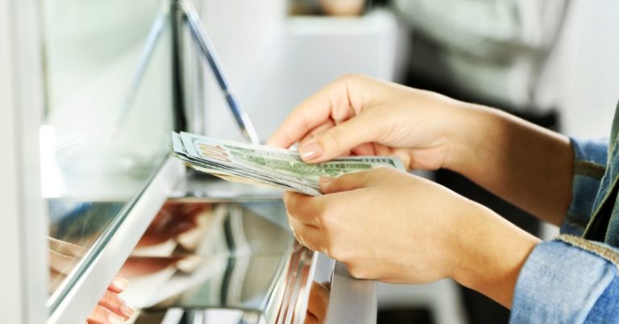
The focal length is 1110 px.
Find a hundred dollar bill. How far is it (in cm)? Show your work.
Position in the image: (267, 164)
Edge pixels: (174, 151), (405, 170)
Size in pixels = √((405 - 174)² + (170 - 151)²) = 232 px
True size ≈ 14.8 cm
Depth = focal length · true size / size in pixels = 1110 · 14.8 / 232 = 70.8 cm
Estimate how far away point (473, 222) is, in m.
0.64
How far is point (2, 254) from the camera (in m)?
0.50
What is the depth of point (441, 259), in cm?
65.0
